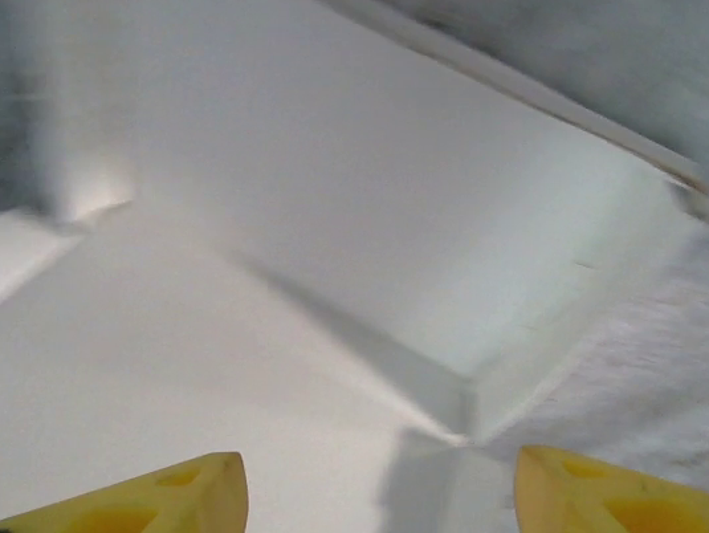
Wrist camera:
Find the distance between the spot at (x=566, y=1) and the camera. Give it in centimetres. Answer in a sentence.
By my estimate, the spot at (x=566, y=1) is 13.8cm from the camera.

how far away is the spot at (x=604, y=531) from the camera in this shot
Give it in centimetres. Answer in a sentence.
The z-distance from the camera to the spot at (x=604, y=531) is 6.1cm.

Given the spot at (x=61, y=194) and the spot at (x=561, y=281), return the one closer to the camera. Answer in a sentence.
Looking at the spot at (x=61, y=194) and the spot at (x=561, y=281), what sits nearer the lens is the spot at (x=561, y=281).

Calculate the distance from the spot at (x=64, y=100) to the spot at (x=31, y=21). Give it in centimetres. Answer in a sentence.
Taking depth into account, the spot at (x=64, y=100) and the spot at (x=31, y=21) are 3.0cm apart.

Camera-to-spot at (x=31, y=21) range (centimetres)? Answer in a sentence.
The z-distance from the camera to the spot at (x=31, y=21) is 20.9cm.

